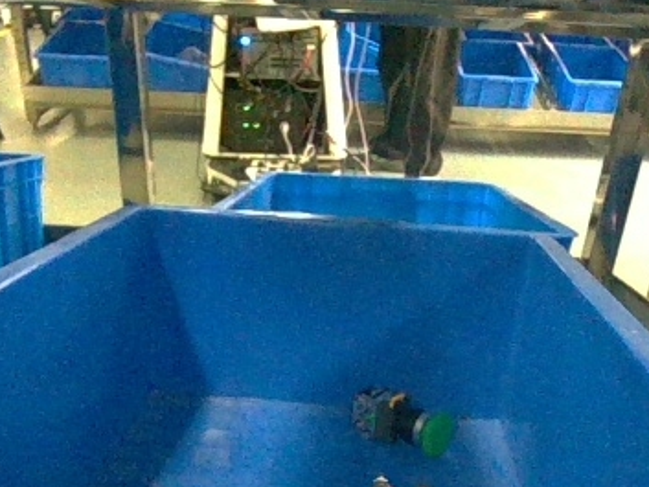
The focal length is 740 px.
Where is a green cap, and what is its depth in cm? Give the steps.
Location: (436, 434)
Edges: (425, 455), (446, 413)
Size in pixels = √((446 − 425)² + (455 − 413)²) = 47 px
Real size ≈ 3.7 cm
Distance = focal length × real size ÷ size in pixels = 740 × 3.7 ÷ 47 = 58.3 cm
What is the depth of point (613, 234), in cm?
100.4
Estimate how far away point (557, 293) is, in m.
0.506
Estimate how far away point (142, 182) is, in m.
1.002
